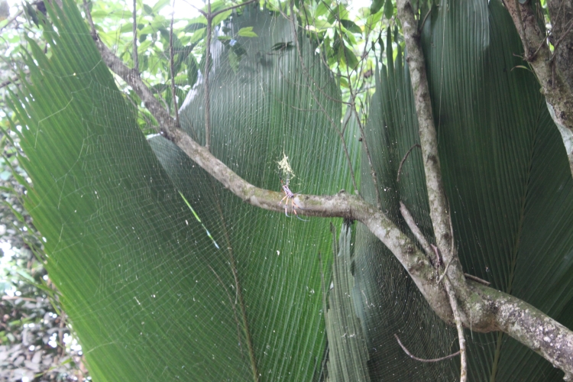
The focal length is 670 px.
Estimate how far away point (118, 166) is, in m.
1.576
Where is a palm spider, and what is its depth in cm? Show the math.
Location: (290, 198)
Endpoints: (281, 178), (302, 221)
Size in pixels = sqrt((302 - 281)^2 + (221 - 178)^2) = 48 px
Real size: about 10.8 cm
Distance from the camera = focal length * real size / size in pixels = 670 * 10.8 / 48 = 150.8 cm
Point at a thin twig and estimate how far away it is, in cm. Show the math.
Location: (360, 126)
Endpoints: (339, 22), (380, 208)
Size in pixels = sqrt((380 - 339)^2 + (208 - 22)^2) = 190 px
Real size: about 44.5 cm
Distance from the camera = focal length * real size / size in pixels = 670 * 44.5 / 190 = 156.9 cm
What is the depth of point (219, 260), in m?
1.690
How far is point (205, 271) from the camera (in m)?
1.656
